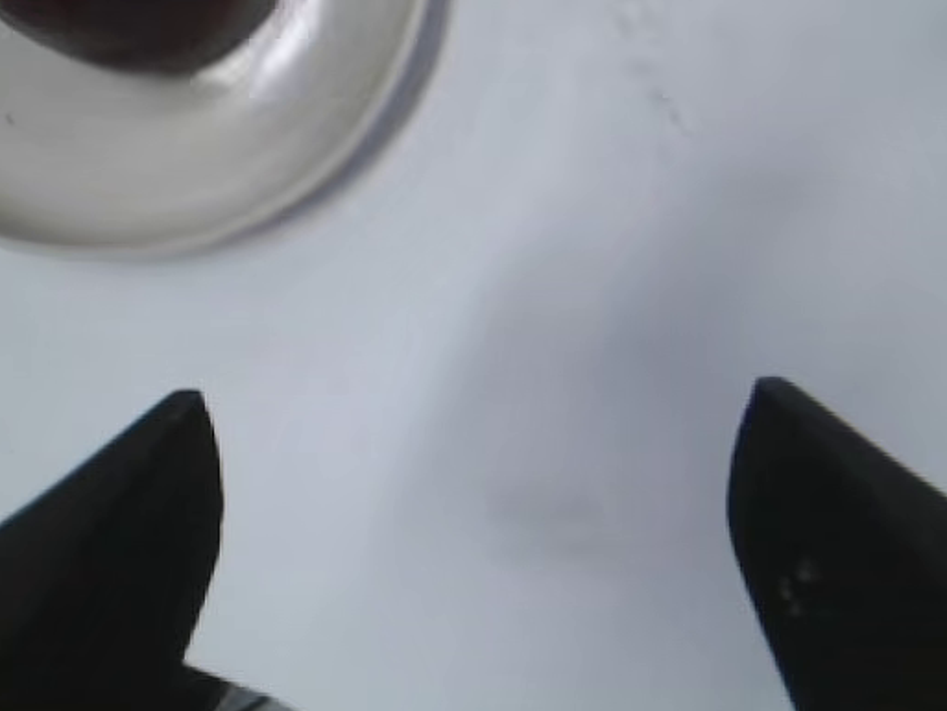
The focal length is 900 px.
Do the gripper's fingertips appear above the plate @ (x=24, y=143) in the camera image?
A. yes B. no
B. no
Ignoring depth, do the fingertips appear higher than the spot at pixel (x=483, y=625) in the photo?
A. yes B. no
A. yes
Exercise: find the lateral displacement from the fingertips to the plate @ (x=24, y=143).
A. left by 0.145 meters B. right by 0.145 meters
A. left by 0.145 meters
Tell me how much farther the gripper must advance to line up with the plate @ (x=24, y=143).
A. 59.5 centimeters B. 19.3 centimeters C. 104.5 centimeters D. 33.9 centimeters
B. 19.3 centimeters
